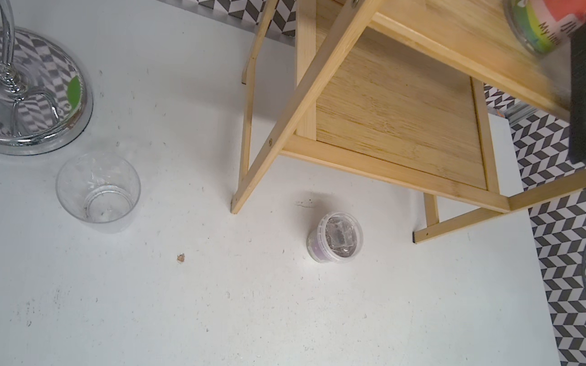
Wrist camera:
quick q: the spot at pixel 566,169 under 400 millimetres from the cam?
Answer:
No.
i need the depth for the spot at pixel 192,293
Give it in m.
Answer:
From the viewpoint of this photo, the spot at pixel 192,293 is 0.37 metres away.
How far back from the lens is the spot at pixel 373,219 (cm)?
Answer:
The z-distance from the camera to the spot at pixel 373,219 is 54 centimetres.
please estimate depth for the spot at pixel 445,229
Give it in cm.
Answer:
From the viewpoint of this photo, the spot at pixel 445,229 is 49 centimetres away.
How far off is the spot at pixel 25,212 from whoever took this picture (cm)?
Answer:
The z-distance from the camera to the spot at pixel 25,212 is 33 centimetres.
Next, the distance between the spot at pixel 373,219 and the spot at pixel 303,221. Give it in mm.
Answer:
The Euclidean distance from the spot at pixel 373,219 to the spot at pixel 303,221 measures 140 millimetres.
